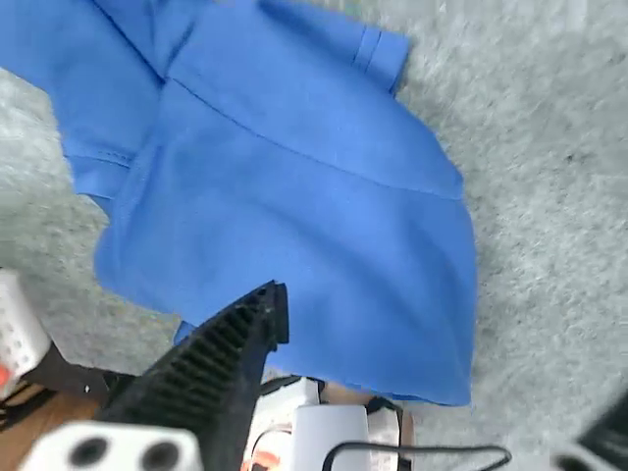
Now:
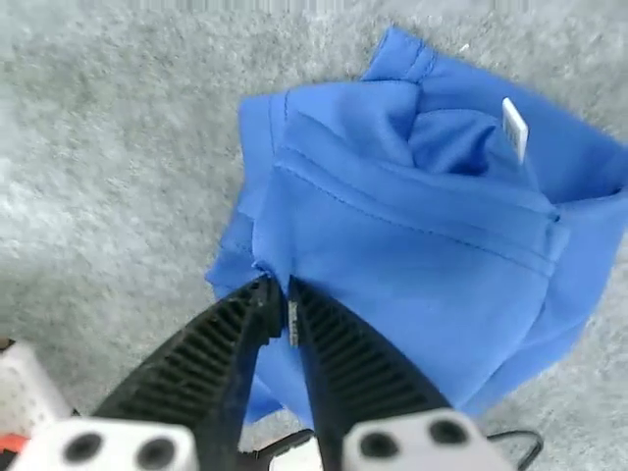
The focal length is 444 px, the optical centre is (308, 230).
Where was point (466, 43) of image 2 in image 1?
[442, 1]
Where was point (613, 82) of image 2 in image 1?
[573, 52]
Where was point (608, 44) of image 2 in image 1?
[571, 15]
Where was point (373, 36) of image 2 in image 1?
out of view
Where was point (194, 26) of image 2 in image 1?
out of view
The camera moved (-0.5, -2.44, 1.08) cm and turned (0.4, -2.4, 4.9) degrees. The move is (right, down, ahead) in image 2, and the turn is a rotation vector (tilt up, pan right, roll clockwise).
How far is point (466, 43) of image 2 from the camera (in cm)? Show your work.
In image 1: (442, 1)
Lens distortion: small
With the camera's turn undone = (442, 1) rotated by (-0.4, 2.4, -4.9) degrees = (442, -9)
Shift in y = -9 - 43 = -52 px
Pixels from centre = -9 - 230 = -239 px
Depth = (focal length × move down - pixels from centre × move ahead) / shift = (444 × (-2.44) - (-239) × 1.08) / (-52) = (-1083.36 - (-258.12)) / (-52) = -825.24 / (-52) = 15.9 cm
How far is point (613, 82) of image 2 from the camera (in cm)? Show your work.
In image 1: (573, 52)
Lens distortion: small
With the camera's turn undone = (573, 52) rotated by (-0.4, 2.4, -4.9) degrees = (581, 28)
Shift in y = 28 - 82 = -54 px
Pixels from centre = 28 - 230 = -202 px
Depth = (focal length × move down - pixels from centre × move ahead) / shift = (444 × (-2.44) - (-202) × 1.08) / (-54) = (-1083.36 - (-218.16)) / (-54) = -865.2 / (-54) = 16.0 cm
